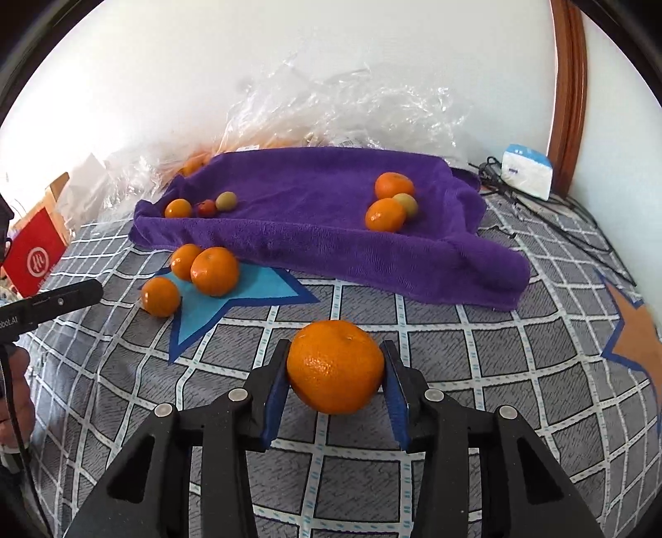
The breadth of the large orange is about 40 mm.
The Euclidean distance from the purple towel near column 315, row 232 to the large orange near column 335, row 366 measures 106 mm.
